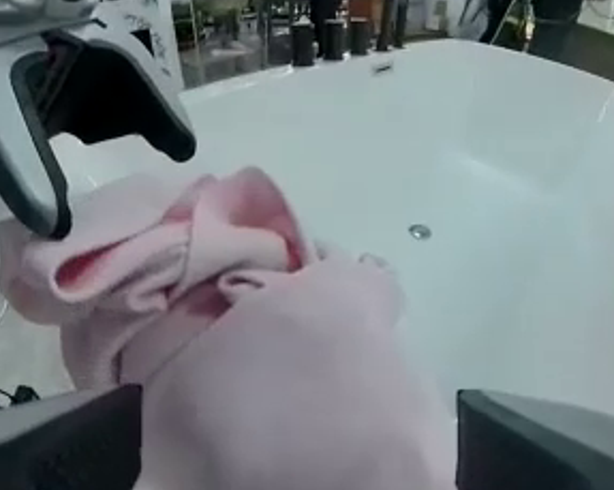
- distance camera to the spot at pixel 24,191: 4 inches.
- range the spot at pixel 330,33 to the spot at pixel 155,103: 23 inches.
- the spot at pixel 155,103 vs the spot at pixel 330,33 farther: The spot at pixel 330,33.
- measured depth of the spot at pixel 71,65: 6 inches.
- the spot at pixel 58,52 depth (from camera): 6 inches.
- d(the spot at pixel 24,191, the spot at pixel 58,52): 4 inches.
